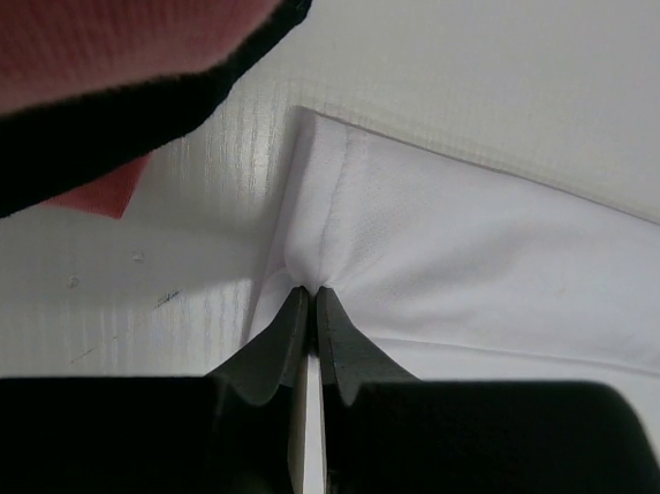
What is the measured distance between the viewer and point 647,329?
25.4cm

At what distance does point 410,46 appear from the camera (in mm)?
147

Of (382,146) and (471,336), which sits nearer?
(382,146)

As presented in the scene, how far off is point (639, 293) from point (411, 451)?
0.853 feet

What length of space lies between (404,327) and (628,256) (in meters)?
0.125

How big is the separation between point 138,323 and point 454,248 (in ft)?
0.393

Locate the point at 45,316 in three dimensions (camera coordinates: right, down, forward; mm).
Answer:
(-88, 21, 137)

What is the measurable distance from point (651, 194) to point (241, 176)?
0.640 ft

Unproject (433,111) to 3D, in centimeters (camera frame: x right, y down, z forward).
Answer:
(3.6, -4.8, 15.9)

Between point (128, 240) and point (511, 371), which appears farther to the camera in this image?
point (511, 371)

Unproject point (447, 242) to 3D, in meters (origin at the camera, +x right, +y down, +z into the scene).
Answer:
(0.046, -0.002, 0.178)

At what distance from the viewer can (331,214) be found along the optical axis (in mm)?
156

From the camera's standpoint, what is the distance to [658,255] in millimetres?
232

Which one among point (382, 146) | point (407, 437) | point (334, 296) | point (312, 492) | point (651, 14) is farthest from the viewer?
point (312, 492)

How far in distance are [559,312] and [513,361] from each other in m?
0.032

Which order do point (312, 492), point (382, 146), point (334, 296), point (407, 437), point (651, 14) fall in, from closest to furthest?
point (407, 437), point (334, 296), point (382, 146), point (651, 14), point (312, 492)

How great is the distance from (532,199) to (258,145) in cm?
11.7

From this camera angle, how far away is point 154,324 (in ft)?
0.494

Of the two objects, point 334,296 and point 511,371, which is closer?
point 334,296

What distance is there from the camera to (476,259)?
187 millimetres

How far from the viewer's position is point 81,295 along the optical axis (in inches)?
5.45

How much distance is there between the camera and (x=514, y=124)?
0.173m

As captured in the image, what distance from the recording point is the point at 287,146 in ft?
0.473
